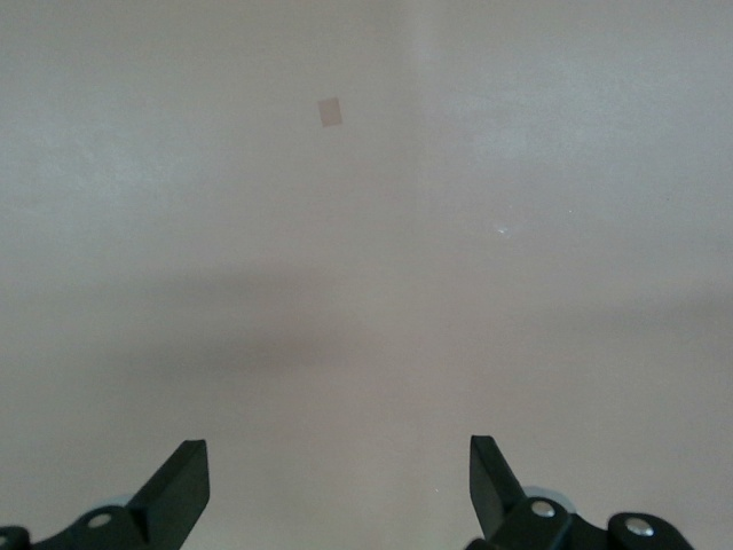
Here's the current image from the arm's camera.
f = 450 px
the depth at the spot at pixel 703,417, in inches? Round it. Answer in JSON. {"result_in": 22}
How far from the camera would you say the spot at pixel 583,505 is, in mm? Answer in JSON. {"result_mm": 604}
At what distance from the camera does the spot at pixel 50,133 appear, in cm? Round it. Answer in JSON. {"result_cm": 52}
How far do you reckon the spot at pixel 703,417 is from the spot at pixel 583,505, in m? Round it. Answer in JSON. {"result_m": 0.19}
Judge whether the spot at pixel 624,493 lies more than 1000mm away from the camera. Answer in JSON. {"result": false}
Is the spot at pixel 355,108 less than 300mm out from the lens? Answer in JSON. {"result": false}
